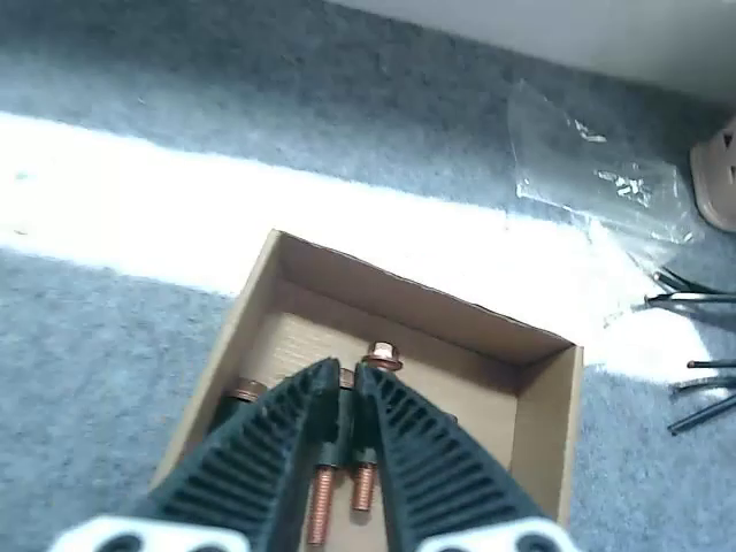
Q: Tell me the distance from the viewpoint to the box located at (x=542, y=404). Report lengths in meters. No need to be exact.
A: The box located at (x=542, y=404) appears at a camera distance of 0.25 meters.
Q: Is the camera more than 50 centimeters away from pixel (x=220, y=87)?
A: no
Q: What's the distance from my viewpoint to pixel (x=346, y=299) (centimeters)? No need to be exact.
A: Measured from the camera, pixel (x=346, y=299) is 27 centimeters away.
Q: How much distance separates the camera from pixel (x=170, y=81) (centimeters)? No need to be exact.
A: The camera is separated from pixel (x=170, y=81) by 30 centimeters.
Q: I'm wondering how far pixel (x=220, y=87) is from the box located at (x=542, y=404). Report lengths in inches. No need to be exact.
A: Taking depth into account, the box located at (x=542, y=404) and pixel (x=220, y=87) are 10 inches apart.
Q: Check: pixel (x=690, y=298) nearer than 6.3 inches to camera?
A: no
